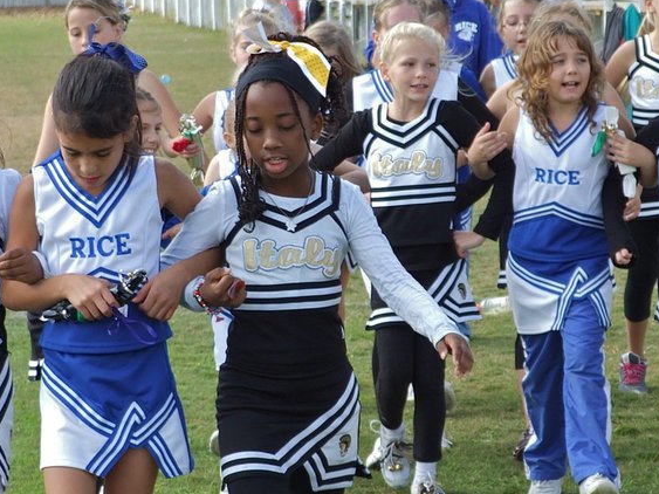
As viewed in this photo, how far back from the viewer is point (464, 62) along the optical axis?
15065mm

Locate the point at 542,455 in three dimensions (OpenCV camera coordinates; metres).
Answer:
(0.82, 0.80, 10.59)

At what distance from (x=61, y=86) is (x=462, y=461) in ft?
14.8

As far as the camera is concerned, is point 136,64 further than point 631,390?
No

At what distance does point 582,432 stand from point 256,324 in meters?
2.88

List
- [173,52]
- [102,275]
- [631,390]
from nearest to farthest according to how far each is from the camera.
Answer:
[102,275], [631,390], [173,52]

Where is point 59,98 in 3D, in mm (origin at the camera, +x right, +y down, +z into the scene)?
(-730, -400, 7465)

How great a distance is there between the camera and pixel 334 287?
7.63m

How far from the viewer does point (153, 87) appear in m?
11.8

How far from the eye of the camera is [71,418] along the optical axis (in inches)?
284

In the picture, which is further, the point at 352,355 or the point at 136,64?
the point at 352,355

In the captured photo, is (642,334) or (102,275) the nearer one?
(102,275)

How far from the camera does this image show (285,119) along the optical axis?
24.7 ft

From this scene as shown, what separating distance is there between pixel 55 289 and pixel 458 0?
321 inches

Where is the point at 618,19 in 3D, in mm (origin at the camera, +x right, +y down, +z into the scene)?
(1710, -1346, 16336)

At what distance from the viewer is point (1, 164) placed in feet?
28.3

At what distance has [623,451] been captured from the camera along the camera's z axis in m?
11.8

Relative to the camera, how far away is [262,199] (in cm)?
759

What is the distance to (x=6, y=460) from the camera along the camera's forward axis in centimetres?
764

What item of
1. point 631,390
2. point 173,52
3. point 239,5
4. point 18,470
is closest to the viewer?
point 18,470

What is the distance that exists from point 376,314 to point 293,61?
3.17m

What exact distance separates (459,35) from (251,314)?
25.1 ft

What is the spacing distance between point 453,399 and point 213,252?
5.49 m
